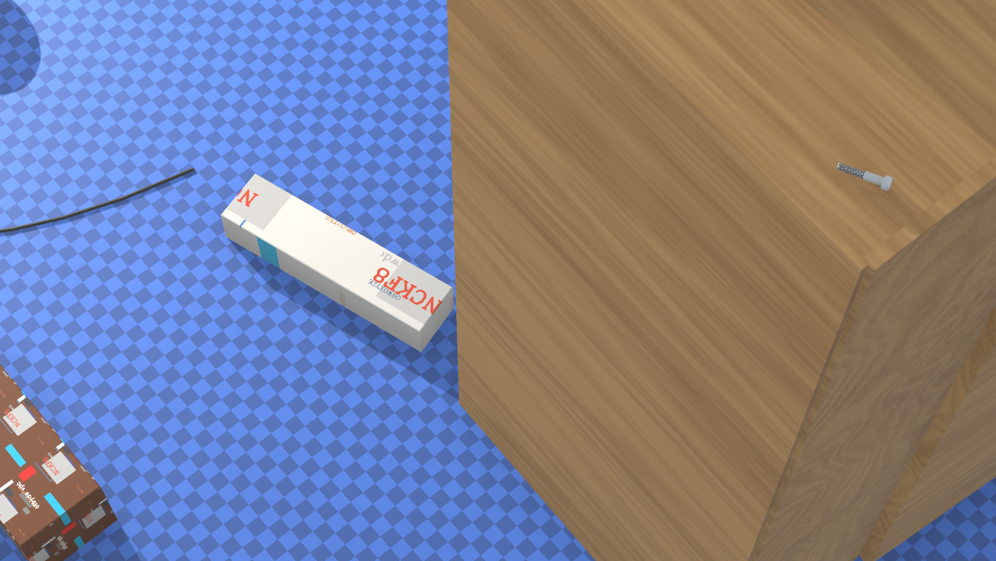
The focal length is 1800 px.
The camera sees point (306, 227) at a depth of five feet.
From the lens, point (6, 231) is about five feet away.
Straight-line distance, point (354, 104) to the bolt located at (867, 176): three feet.
